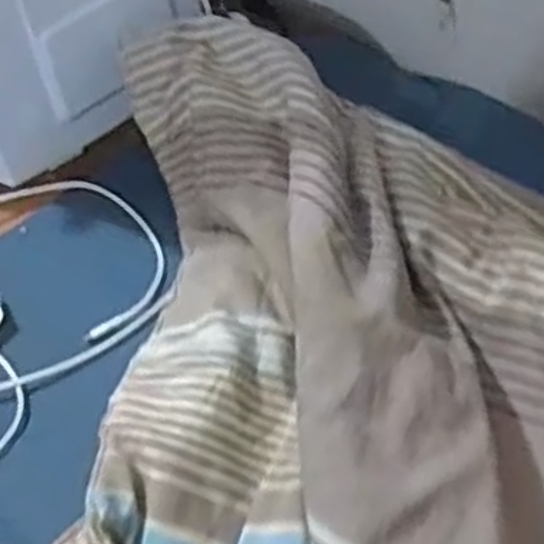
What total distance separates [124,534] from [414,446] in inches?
8.04

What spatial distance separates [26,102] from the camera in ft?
2.895

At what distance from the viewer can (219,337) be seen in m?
0.716

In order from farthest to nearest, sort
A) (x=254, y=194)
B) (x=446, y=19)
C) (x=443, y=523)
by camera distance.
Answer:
(x=446, y=19), (x=254, y=194), (x=443, y=523)

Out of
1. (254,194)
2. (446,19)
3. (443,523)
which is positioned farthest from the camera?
(446,19)

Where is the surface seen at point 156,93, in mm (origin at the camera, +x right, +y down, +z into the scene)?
(-110, -171, 853)

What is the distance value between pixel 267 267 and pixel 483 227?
18.3 cm

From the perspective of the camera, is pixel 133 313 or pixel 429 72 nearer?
pixel 133 313

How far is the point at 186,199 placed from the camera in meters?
0.847

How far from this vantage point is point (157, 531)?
2.039ft

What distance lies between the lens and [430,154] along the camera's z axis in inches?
32.21

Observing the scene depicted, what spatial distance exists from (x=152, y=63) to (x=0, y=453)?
0.379 metres

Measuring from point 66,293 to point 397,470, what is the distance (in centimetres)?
37.2

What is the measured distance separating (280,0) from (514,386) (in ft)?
1.953

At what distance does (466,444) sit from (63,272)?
1.354ft

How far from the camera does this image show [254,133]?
80.8 centimetres

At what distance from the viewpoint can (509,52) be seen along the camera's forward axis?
0.825m

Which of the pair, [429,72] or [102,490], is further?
[429,72]

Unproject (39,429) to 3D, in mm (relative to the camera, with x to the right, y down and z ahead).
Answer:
(-191, 128, 752)

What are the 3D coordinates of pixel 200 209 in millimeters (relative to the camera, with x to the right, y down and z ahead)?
(-66, -59, 834)

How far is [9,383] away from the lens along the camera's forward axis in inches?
30.23

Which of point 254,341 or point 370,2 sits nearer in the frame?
point 254,341

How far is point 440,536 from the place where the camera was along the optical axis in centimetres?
57.5
